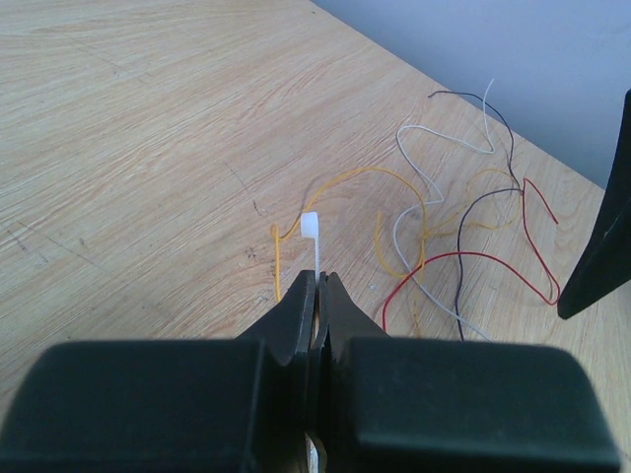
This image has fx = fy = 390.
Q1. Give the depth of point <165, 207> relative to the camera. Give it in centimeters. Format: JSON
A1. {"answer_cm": 26.5}

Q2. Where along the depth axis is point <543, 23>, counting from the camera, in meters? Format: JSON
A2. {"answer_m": 0.527}

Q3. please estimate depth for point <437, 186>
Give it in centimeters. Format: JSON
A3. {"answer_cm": 39.7}

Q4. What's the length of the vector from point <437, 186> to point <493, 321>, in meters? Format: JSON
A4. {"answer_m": 0.151}

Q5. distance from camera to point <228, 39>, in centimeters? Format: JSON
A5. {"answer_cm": 43.4}

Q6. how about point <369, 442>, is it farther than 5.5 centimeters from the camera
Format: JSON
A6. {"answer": false}

